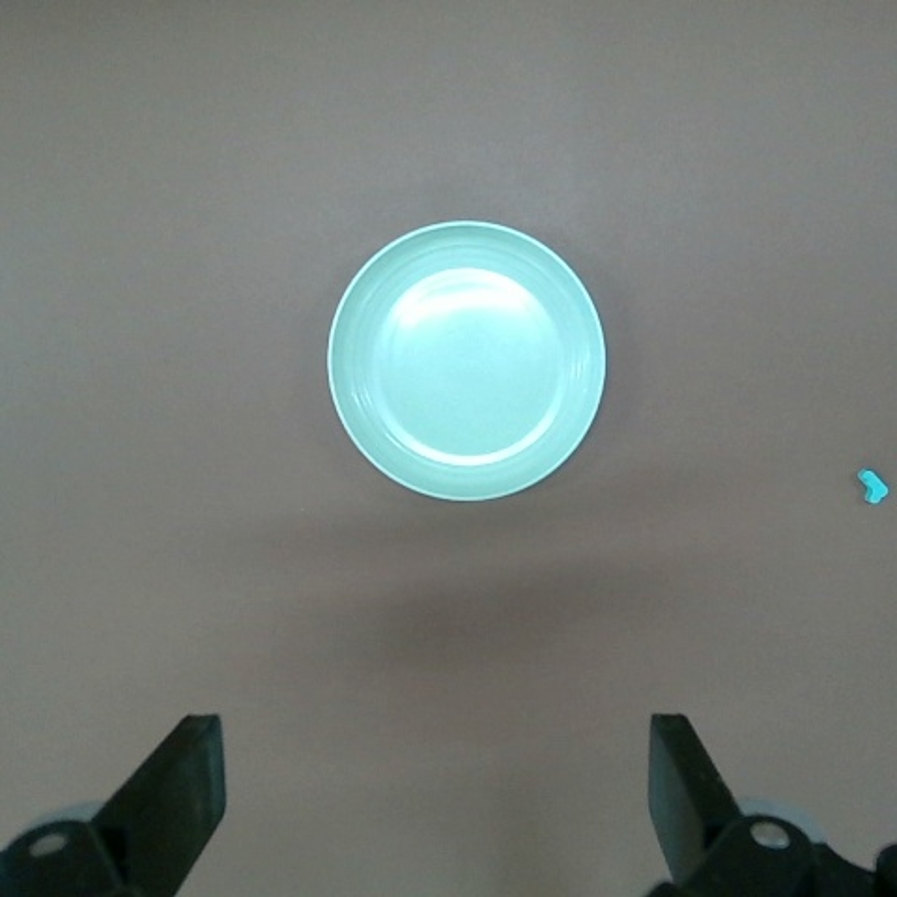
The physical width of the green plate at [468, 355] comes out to 19.6 centimeters.
